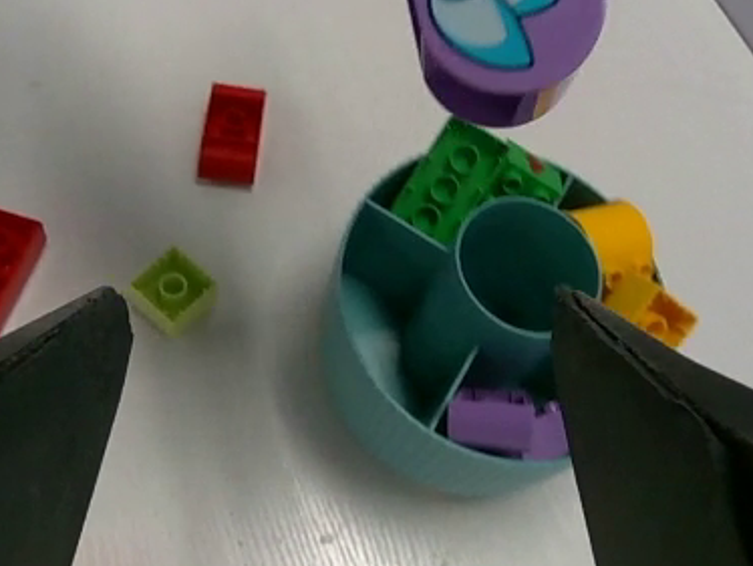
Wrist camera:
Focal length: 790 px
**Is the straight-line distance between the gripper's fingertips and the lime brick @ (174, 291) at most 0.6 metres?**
Yes

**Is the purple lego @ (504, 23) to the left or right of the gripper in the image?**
Right

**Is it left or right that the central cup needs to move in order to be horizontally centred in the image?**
Left

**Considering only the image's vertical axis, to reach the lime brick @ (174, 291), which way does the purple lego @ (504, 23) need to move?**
Down

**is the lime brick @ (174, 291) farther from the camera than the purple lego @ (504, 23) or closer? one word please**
Farther

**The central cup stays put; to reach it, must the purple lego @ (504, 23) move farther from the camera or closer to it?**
Farther

